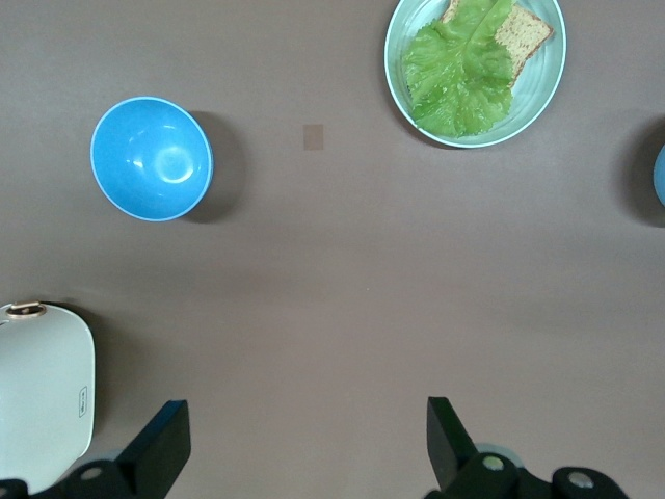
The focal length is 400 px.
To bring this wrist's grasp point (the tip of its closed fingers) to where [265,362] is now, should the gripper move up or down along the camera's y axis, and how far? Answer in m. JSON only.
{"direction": "down", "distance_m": 0.084}

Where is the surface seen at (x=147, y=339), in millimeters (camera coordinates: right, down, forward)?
(-254, 115, 539)

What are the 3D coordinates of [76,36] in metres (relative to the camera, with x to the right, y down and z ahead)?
(-0.301, -0.251, 0.463)

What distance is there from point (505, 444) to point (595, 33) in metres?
0.53

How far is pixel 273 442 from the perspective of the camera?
22.33 inches

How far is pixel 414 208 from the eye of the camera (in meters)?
0.49

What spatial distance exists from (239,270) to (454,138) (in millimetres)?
306

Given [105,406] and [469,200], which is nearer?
[469,200]

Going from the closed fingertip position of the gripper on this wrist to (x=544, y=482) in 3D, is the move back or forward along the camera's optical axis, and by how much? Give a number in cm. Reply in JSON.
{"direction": "back", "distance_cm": 6.1}

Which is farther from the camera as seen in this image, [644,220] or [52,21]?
[644,220]

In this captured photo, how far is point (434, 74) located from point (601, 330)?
1.281 ft

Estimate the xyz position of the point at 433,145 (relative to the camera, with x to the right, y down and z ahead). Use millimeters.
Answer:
(117, -130, 479)

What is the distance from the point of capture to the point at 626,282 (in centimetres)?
50.9

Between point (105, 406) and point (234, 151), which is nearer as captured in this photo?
point (234, 151)

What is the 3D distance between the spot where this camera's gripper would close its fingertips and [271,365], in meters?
0.40

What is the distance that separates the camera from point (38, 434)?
1.461ft

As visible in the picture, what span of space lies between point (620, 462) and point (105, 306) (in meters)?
0.74

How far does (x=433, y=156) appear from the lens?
1.581 ft

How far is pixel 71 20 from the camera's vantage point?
0.46 metres

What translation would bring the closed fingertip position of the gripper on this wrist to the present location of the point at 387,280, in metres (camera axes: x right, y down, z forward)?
(0.076, -0.029, 0.351)

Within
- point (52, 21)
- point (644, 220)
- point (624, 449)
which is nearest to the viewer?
point (52, 21)

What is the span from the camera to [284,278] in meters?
0.52

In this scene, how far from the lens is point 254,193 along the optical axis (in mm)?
497

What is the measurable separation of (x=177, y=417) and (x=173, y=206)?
14.97 inches

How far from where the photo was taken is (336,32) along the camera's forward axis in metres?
0.46

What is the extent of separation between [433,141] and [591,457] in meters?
0.49

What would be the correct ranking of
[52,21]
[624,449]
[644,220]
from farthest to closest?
[624,449]
[644,220]
[52,21]
